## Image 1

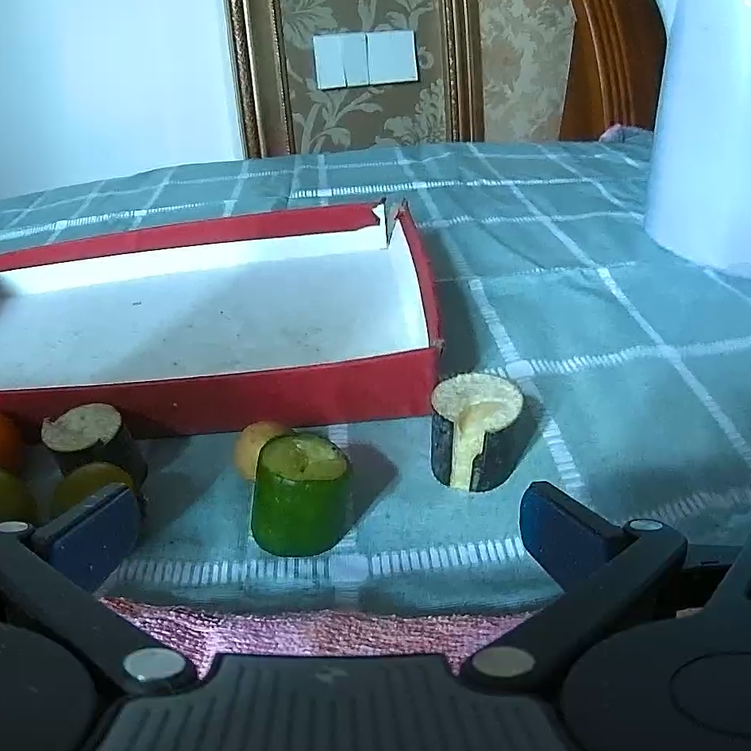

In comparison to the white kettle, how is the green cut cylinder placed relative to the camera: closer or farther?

closer

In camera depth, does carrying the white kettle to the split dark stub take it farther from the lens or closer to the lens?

closer

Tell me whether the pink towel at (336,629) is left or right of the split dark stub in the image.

left

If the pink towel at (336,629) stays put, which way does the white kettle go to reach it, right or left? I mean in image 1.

left

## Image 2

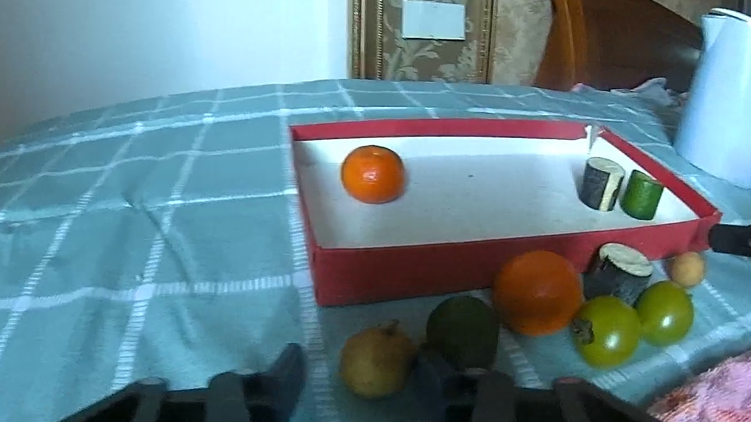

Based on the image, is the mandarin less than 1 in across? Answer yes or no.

no

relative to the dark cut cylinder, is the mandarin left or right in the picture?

left

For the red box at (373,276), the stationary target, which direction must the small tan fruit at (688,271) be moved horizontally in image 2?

left

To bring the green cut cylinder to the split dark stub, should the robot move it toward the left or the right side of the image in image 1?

right

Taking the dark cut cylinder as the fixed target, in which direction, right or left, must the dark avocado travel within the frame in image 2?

right

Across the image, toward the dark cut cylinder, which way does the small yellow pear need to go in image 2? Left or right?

right

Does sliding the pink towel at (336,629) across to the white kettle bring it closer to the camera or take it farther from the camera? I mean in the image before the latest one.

farther

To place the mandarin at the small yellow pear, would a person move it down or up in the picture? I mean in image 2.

down

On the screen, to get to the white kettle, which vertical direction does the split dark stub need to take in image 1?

up

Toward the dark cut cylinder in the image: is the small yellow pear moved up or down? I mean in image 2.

up

